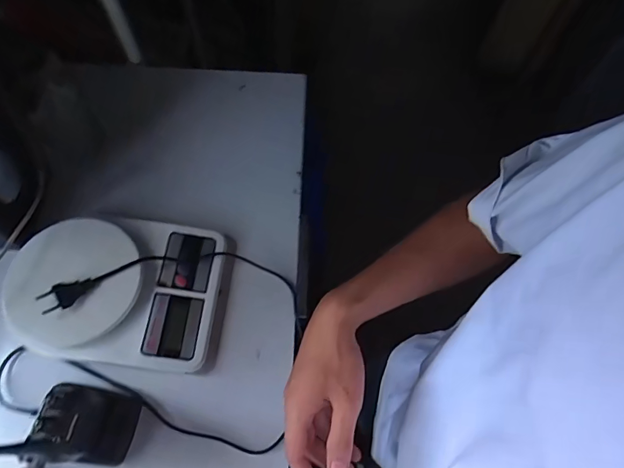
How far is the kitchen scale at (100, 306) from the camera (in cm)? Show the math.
Endpoints: (1, 292), (219, 292)
Real size ≈ 24.1 cm
Size in pixels = 219 - 1 = 218 px
Focal length ≈ 430 px
Distance = focal length × real size / size in pixels = 430 × 24.1 / 218 = 47.5 cm
